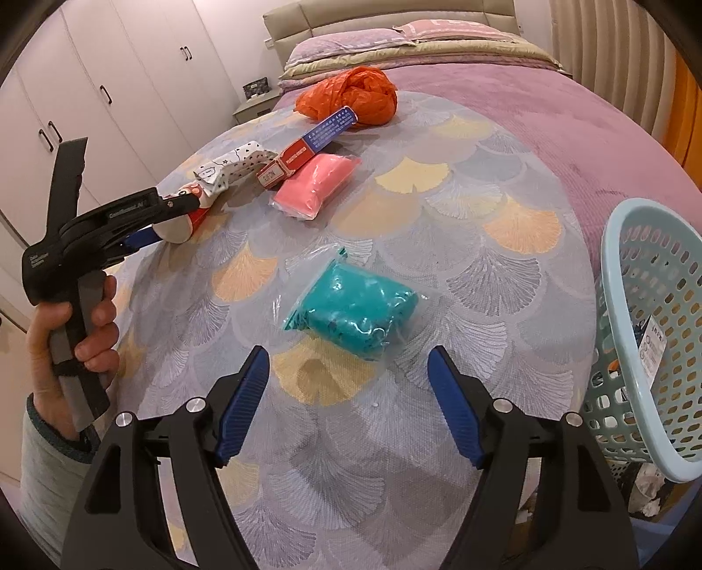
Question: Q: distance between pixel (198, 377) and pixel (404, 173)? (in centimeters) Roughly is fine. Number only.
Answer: 21

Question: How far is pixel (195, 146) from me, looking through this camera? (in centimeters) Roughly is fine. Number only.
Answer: 133

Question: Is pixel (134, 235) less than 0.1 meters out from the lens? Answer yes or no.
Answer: no

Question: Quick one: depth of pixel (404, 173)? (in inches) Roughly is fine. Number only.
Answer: 8

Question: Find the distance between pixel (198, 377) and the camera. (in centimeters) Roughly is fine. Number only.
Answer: 15

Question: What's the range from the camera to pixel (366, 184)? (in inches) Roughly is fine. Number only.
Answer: 8

